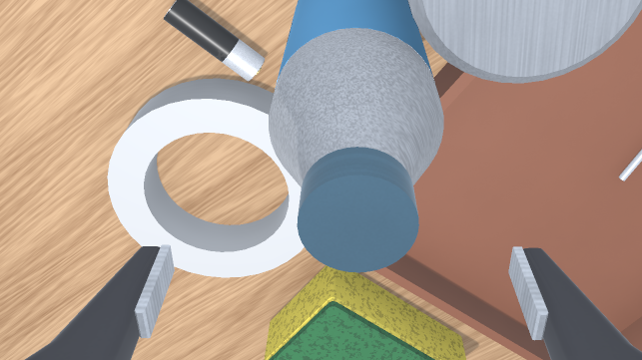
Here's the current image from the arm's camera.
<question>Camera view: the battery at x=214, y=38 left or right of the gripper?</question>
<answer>left</answer>
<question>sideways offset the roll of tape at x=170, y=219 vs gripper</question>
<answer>left: 9.6 cm</answer>
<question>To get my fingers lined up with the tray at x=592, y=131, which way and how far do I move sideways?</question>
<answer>right: 13.2 cm</answer>
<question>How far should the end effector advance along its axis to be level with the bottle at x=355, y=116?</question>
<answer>3.3 cm</answer>
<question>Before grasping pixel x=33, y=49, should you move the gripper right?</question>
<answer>no</answer>
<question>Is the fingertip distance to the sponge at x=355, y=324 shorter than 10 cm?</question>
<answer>no</answer>
